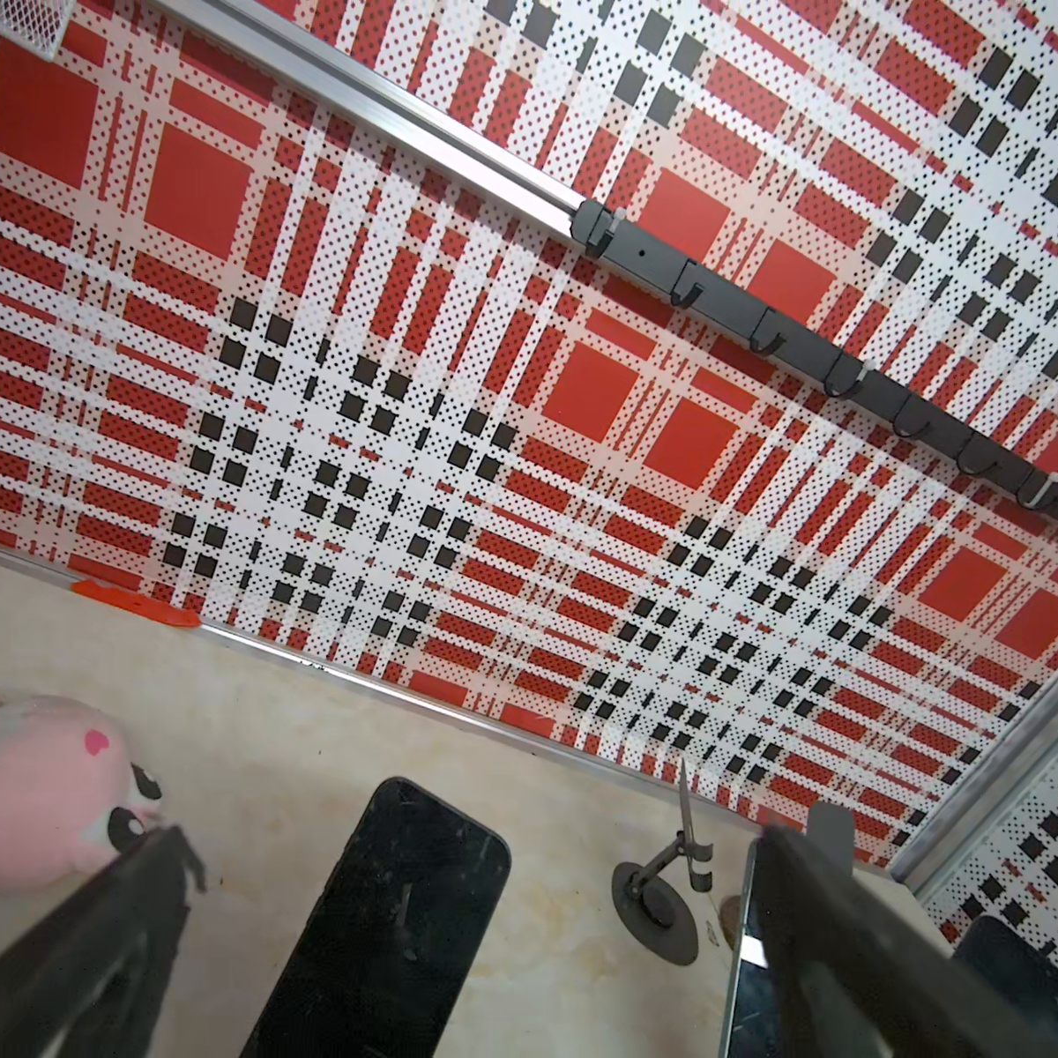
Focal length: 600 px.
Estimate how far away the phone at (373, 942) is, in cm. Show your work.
Physical span ~ 7.2 cm
Edge pixels: (312, 912), (462, 987)
Span in pixels = sqrt((462 - 312)**2 + (987 - 912)**2) = 168 px
Distance = focal length * physical span / span in pixels = 600 * 7.2 / 168 = 25.7 cm
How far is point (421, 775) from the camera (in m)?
0.538
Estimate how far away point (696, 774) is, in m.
0.754
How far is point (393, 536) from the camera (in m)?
0.610
